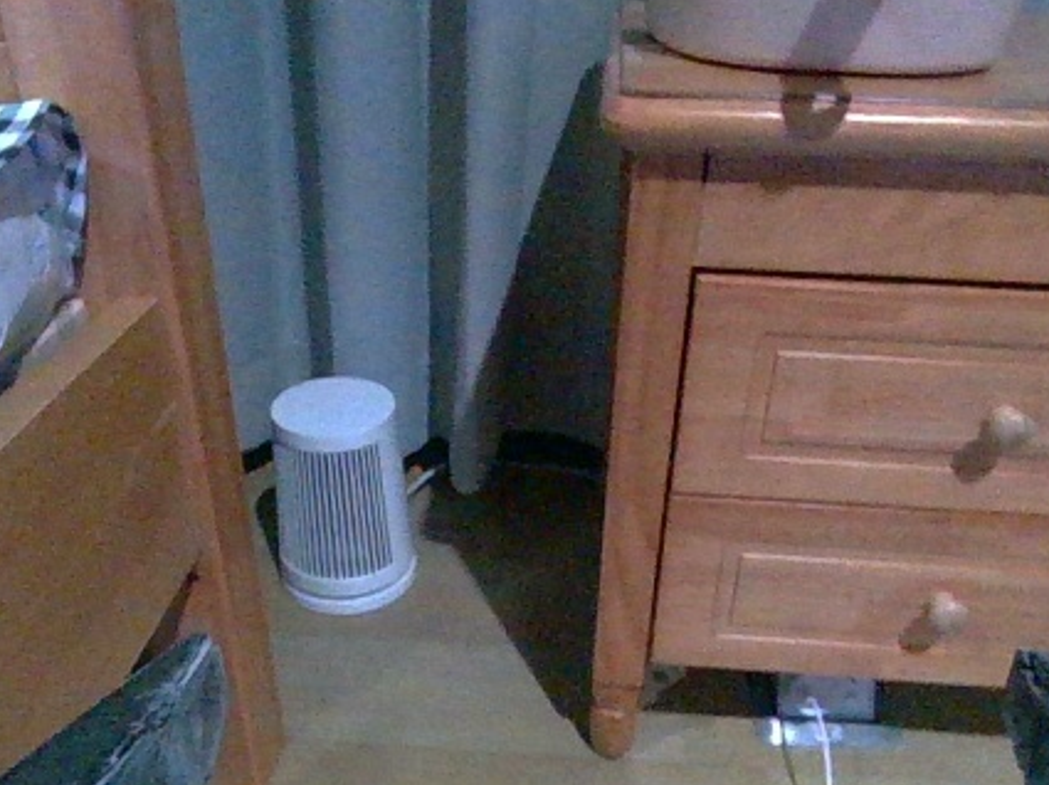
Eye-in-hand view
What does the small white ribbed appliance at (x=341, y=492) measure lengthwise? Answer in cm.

22.0

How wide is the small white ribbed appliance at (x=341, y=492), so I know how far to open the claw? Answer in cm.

11.6

